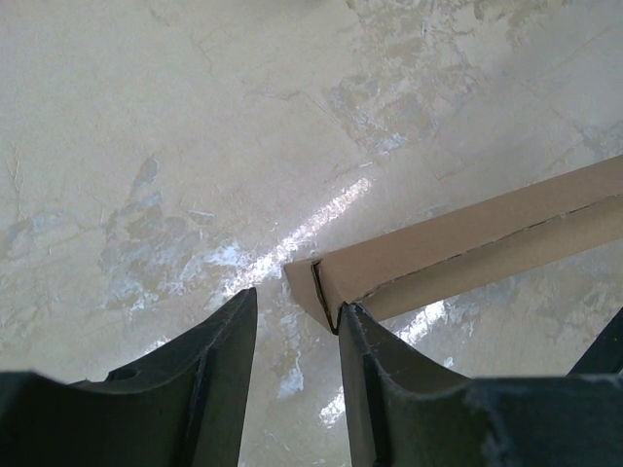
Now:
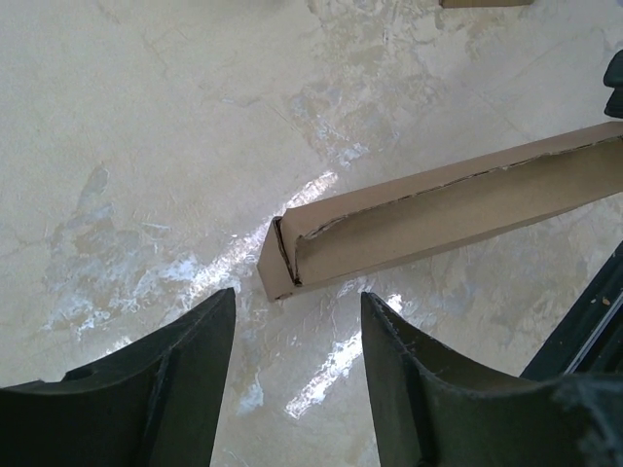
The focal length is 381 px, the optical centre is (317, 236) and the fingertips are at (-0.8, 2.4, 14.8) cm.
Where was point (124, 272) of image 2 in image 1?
[171, 257]
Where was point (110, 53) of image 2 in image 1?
[160, 53]
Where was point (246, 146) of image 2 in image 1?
[287, 137]
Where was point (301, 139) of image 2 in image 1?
[340, 130]
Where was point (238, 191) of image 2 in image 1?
[279, 180]
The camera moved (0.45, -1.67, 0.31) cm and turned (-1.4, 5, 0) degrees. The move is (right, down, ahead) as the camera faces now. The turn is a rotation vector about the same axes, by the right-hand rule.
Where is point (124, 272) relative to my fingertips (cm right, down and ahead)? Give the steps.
In image 1: (171, 257)
Lens distortion: small
Corrected for the turn = (171, 257) rotated by (1.4, -5, 0) degrees = (132, 248)
Parallax in y = 248 − 272 = -24 px
Pixels from centre = 248 − 236 = 12 px
Depth = (focal length × move down − pixels from centre × move ahead) / parallax = (381 × (-1.67) − 12 × 0.31) / (-24) = (-636.27 − 3.72) / (-24) = -639.99 / (-24) = 26.7 cm
Right of the camera ≈ -13.7 cm
Down from the camera ≈ 2.6 cm
From the fingertips = (right, down, depth) − fingertips = (-13.7, 2.6, 26.7) − (-0.8, 2.4, 14.8) = (-12.9, 0.2, 11.9) cm
Between the fingers? no
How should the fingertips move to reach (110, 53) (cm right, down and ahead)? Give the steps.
In image 1: (160, 53)
Lens distortion: small
Corrected for the turn = (160, 53) rotated by (1.4, -5, 0) degrees = (117, 33)
Parallax in y = 33 − 53 = -20 px
Pixels from centre = 33 − 236 = -203 px
Depth = (focal length × move down − pixels from centre × move ahead) / parallax = (381 × (-1.67) − (-203) × 0.31) / (-20) = (-636.27 − (-62.93)) / (-20) = -573.34 / (-20) = 28.7 cm
Right of the camera ≈ -15.9 cm
Down from the camera ≈ -14.0 cm
From the fingertips = (right, down, depth) − fingertips = (-15.9, -14.0, 28.7) − (-0.8, 2.4, 14.8) = (-15.1, -16.4, 13.9) cm
Between the fingers? no
